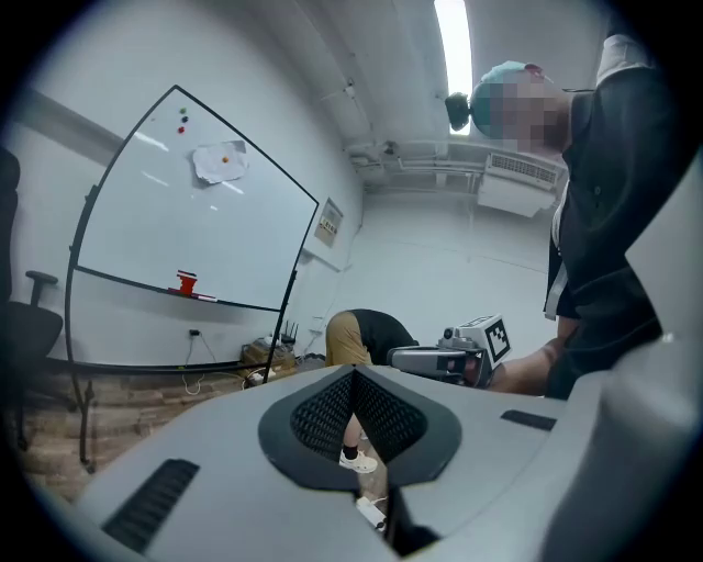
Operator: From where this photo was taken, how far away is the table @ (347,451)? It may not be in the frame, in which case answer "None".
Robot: None
